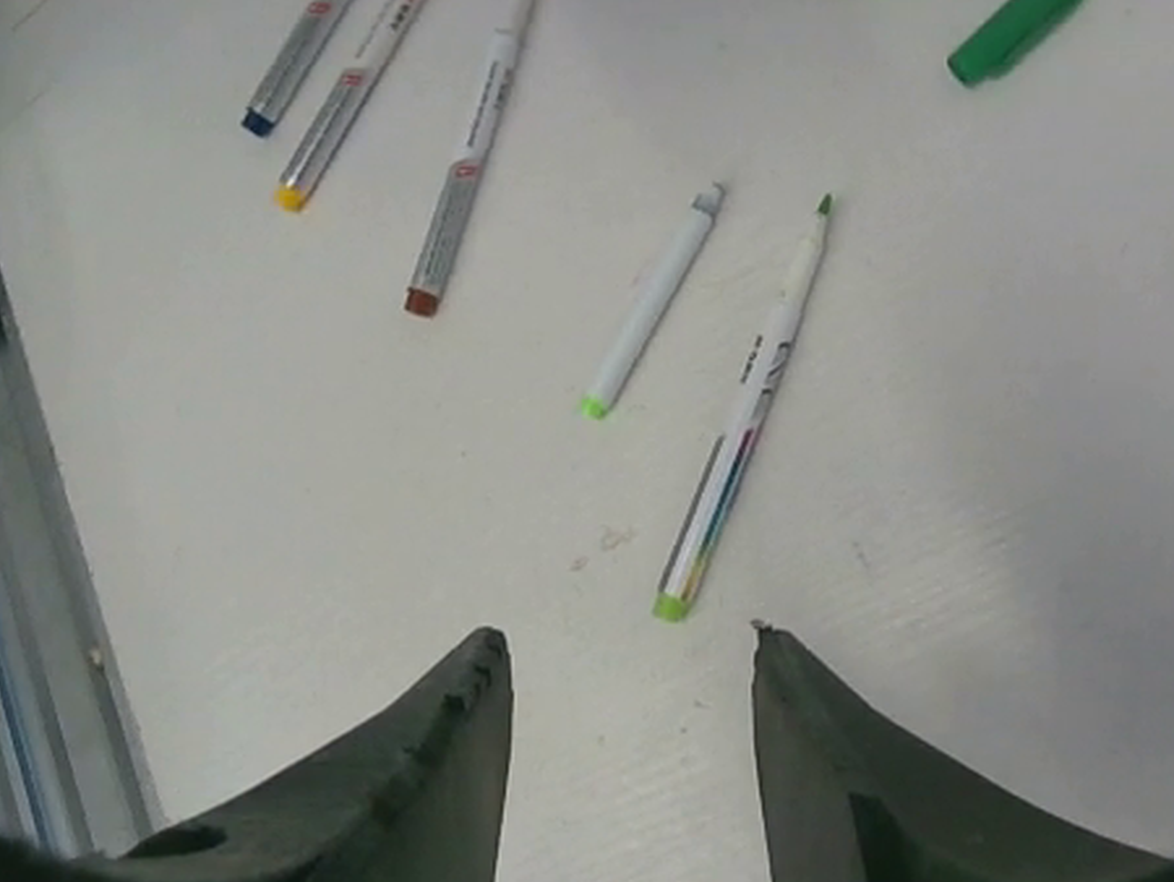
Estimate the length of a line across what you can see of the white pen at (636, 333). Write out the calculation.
Actual size ≈ 8.2 cm
Endpoints: (590, 417), (717, 186)
Apparent size = √((717 - 590)² + (417 - 186)²) = 264 px
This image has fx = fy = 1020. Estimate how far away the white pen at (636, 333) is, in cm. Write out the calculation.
Distance from the camera = focal length × actual size / apparent size = 1020 × 8.2 / 264 = 31.7 cm
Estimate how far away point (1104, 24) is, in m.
0.284
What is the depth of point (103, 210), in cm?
41.5
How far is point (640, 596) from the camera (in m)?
0.315
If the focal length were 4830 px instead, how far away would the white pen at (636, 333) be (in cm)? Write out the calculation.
Distance from the camera = focal length × actual size / apparent size = 4830 × 8.2 / 264 = 150.0 cm
